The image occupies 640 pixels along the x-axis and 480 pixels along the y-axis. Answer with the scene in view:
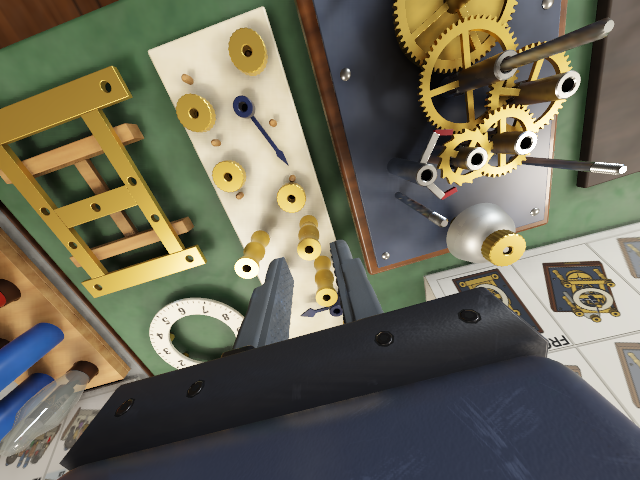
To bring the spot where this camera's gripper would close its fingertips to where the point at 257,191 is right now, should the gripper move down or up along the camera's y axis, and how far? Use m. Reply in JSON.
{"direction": "up", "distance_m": 0.059}

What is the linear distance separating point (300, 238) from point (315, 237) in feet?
0.05

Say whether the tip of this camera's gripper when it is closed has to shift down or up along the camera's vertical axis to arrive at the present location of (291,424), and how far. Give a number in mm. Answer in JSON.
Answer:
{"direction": "down", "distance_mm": 21}

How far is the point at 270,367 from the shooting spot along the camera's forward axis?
0.197ft

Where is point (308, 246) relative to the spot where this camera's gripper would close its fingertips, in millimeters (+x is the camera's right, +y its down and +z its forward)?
(-3, -9, 34)

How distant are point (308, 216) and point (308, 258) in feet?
0.19

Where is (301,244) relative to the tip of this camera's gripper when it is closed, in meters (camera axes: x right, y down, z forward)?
(-0.008, -0.011, 0.018)

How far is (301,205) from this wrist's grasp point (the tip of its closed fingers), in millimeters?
70

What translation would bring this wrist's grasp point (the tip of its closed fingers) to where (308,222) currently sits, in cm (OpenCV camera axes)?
(-0.5, -3.0, 5.7)

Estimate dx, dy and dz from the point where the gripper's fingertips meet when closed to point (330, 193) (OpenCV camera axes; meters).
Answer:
(0.016, -0.060, 0.074)

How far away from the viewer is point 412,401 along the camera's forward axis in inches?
1.69

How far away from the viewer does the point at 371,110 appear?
182 mm

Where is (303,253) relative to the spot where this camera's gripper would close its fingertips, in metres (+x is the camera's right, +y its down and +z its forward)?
(-0.007, -0.005, 0.021)

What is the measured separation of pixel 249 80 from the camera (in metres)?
0.18

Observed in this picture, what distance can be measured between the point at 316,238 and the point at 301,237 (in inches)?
0.48

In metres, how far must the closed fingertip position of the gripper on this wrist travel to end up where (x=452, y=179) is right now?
0.11

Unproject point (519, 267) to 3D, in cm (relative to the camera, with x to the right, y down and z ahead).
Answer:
(21.3, 2.9, 25.2)

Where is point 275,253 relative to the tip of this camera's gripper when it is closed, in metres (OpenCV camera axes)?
(-0.040, -0.001, 0.085)

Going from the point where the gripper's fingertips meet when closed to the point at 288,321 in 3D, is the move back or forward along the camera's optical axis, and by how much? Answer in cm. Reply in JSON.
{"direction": "back", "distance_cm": 3.6}

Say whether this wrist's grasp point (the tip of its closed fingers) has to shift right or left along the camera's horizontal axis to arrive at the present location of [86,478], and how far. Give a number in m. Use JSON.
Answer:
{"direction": "left", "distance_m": 0.042}
